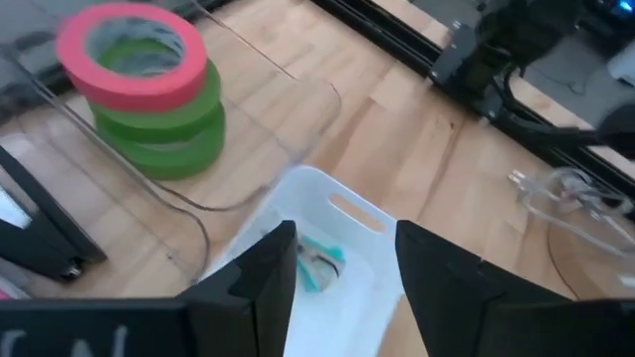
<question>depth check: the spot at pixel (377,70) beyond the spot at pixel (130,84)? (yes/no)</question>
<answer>yes</answer>
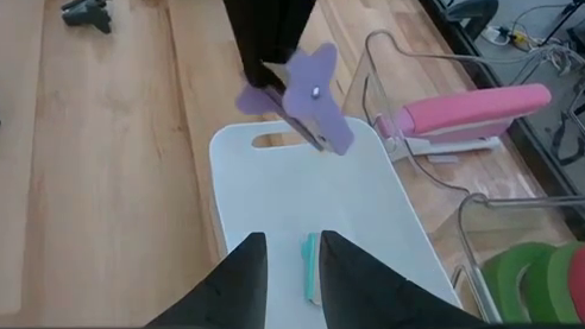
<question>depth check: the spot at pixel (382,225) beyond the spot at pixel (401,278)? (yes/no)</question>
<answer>yes</answer>
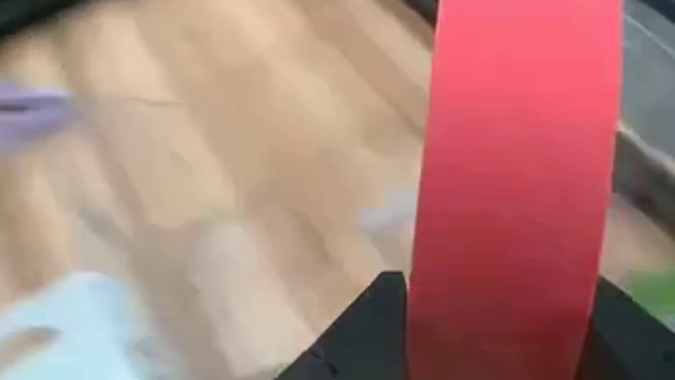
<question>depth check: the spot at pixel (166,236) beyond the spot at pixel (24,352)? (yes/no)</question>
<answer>yes</answer>
